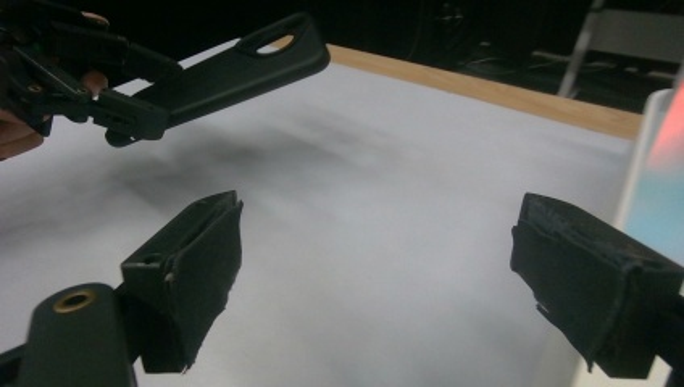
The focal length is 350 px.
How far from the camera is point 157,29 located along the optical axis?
1.12 m

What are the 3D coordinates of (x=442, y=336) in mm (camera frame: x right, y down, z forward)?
(59, 83, 201)

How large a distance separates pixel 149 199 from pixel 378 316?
0.741 ft

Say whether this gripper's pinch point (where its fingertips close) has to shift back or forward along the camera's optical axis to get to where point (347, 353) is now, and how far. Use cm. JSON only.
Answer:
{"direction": "forward", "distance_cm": 8.5}

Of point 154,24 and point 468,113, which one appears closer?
point 468,113

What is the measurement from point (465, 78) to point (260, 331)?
42.6 centimetres

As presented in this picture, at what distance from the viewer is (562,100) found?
1.386 ft

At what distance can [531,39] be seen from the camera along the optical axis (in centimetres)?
148.3

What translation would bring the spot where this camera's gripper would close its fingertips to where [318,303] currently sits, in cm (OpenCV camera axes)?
(-2.3, 6.4, 11.0)

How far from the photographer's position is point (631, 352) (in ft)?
0.21

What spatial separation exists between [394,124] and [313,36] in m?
0.15

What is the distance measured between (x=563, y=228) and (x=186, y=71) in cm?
29.0

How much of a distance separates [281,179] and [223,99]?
9.9 centimetres

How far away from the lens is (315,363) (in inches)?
7.68

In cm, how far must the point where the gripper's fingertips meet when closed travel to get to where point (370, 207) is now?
17.1

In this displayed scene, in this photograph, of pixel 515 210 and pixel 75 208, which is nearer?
pixel 515 210

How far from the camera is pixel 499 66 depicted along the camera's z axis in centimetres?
188.7

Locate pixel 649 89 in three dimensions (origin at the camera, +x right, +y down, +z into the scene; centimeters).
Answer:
(140.8, -47.2, 159.2)

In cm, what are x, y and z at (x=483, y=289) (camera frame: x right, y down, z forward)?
(9.0, 6.1, 22.1)

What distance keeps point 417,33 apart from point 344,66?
1.12 meters

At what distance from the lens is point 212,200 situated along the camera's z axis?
8.7cm

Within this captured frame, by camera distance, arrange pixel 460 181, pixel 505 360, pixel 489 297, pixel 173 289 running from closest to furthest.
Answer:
pixel 173 289 < pixel 505 360 < pixel 489 297 < pixel 460 181

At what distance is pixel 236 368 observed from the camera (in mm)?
196

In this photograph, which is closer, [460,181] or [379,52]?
[460,181]

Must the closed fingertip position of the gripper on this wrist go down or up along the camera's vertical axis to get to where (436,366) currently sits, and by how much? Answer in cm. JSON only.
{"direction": "down", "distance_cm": 8.8}

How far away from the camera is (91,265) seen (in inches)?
10.16

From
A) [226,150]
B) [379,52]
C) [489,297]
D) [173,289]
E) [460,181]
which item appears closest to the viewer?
[173,289]
